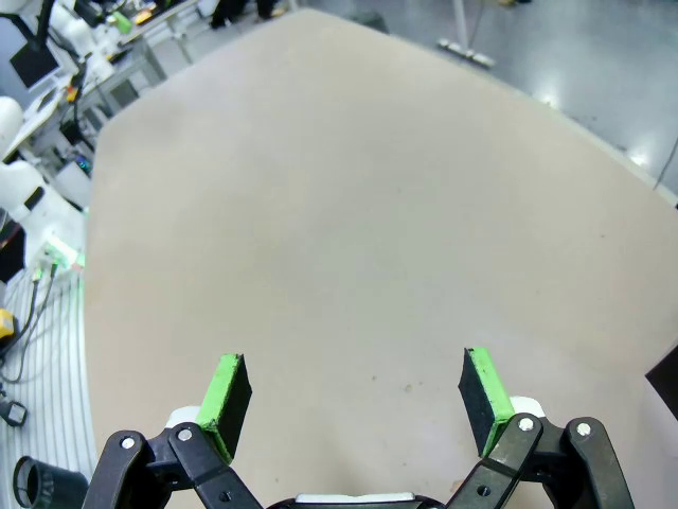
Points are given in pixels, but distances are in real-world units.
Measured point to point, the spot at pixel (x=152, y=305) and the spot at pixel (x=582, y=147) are 49.1 centimeters apart.
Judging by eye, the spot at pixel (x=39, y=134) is 171.2 centimeters from the camera.
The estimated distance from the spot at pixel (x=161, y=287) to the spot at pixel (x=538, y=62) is 245.7 centimeters.
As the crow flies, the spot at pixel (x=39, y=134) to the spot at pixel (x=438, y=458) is 253.9 centimeters.
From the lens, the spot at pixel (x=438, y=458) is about 22.8 centimeters away.
